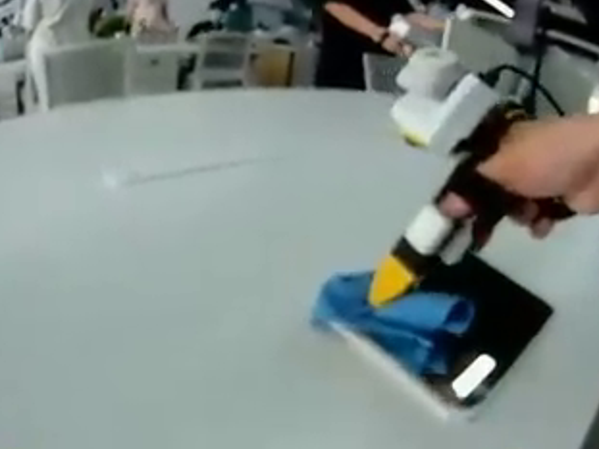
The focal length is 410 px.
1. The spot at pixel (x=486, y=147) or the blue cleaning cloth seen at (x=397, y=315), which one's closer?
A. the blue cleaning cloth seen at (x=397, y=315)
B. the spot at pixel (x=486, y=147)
B
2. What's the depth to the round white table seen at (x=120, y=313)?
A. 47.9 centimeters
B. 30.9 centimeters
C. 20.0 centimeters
B
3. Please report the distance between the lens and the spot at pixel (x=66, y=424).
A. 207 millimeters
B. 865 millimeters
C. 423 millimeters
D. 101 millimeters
A
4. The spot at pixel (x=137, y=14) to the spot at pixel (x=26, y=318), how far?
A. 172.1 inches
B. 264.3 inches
A
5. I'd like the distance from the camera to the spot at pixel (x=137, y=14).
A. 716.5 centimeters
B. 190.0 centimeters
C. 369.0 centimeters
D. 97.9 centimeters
C
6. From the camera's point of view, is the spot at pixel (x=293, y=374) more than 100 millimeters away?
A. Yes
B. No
A
